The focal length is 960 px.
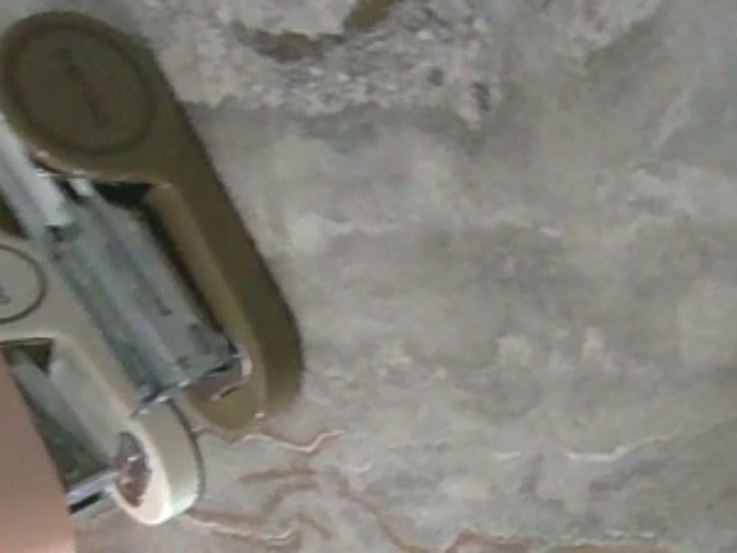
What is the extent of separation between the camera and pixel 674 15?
0.295ft

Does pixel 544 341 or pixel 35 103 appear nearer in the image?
pixel 544 341

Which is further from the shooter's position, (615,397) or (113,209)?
(113,209)

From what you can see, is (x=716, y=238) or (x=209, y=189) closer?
(x=716, y=238)

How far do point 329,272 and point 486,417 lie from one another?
31 mm

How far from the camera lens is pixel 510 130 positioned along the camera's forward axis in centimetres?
10.7

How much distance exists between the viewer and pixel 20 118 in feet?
0.440

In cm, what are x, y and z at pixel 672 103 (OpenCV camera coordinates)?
(2.9, -1.7, 9.3)

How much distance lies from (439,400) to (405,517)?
24mm

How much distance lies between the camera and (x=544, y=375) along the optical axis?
114 mm

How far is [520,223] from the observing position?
110mm

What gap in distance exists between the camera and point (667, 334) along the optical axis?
0.101 meters

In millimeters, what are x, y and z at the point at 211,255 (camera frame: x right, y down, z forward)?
(-23, -3, 143)

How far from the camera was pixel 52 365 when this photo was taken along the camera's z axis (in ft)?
0.601

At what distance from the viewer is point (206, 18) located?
0.454ft

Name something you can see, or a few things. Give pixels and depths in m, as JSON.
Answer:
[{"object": "stapler", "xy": [138, 297], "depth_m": 0.141}]

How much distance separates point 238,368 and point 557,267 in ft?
0.182
